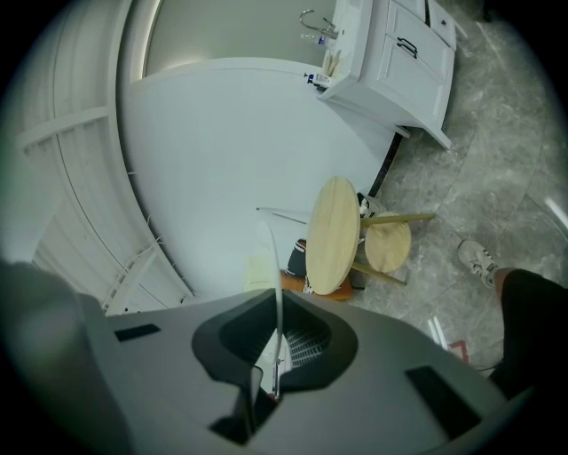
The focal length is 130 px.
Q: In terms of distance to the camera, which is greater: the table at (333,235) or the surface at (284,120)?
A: surface at (284,120)
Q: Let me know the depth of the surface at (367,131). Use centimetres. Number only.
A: 82.3
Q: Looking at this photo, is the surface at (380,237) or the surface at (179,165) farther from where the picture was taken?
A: surface at (179,165)
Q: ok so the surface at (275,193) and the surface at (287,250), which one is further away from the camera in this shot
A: surface at (287,250)
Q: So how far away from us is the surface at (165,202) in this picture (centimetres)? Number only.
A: 126.2
